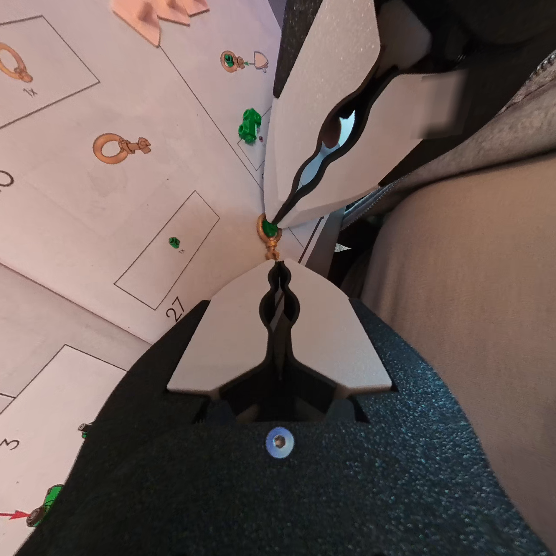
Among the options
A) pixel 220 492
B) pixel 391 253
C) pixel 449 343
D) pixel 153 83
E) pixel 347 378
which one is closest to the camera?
pixel 220 492

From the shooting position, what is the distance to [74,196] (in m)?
0.079

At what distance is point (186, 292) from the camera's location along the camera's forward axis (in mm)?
107

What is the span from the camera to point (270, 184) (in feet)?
0.394

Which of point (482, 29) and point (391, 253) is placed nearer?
point (482, 29)

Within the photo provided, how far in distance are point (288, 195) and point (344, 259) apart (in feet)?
0.511

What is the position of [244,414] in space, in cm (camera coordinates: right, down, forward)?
(-1.8, 7.4, 12.9)

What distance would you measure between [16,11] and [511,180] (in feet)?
0.768

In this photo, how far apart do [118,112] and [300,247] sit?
118mm

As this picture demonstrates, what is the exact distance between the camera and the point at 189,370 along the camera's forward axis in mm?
69

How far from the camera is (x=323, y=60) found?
8.9cm

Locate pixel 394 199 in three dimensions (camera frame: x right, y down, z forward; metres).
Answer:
(0.116, -0.079, 0.235)

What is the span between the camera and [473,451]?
0.051m

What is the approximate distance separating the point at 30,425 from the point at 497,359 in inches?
7.35

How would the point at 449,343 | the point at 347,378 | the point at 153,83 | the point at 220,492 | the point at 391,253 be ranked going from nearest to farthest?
1. the point at 220,492
2. the point at 347,378
3. the point at 153,83
4. the point at 449,343
5. the point at 391,253

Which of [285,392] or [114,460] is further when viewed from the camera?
[285,392]

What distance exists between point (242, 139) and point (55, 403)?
0.139 m

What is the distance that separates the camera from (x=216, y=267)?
11.8 centimetres

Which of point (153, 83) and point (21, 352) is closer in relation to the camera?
point (21, 352)

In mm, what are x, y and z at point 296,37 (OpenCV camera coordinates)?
(7, -88, 87)

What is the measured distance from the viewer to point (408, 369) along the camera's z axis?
0.068 m

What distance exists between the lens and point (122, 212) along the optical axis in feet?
0.292

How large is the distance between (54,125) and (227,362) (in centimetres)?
9.2
